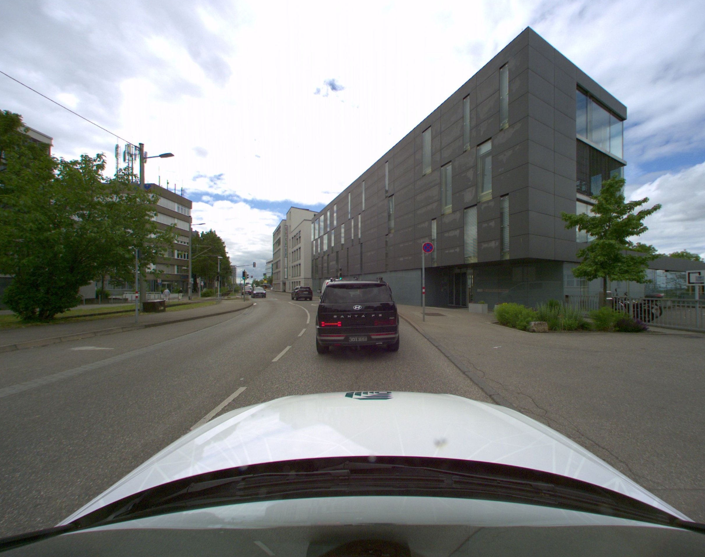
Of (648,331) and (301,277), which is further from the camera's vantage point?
(301,277)

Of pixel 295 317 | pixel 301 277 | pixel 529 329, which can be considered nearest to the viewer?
pixel 529 329

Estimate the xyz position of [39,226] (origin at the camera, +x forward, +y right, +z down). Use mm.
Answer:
(9524, -9934, -1637)

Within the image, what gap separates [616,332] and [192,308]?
73.5ft

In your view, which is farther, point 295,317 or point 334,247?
point 334,247

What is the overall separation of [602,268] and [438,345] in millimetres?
7399

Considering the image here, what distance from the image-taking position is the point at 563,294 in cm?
1429

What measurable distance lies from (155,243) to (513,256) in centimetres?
1666

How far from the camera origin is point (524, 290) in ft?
52.8

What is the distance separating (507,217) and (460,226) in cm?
299

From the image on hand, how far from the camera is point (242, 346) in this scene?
774cm

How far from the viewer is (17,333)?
8.92 meters

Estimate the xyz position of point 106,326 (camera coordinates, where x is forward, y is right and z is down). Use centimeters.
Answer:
(1075, -897, 174)

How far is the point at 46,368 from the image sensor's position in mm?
6099

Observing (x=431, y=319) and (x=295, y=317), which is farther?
(x=295, y=317)

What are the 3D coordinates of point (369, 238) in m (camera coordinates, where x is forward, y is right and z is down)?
(28.39, 1.73, -3.95)

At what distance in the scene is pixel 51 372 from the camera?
5.79m

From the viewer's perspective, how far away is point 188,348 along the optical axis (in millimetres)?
7640

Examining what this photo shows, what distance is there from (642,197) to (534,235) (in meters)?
3.83

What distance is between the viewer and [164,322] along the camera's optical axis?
497 inches

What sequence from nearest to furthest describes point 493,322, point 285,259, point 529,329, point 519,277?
point 529,329
point 493,322
point 519,277
point 285,259

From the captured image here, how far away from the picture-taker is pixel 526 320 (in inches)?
359

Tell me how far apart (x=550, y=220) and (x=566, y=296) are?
13.1ft
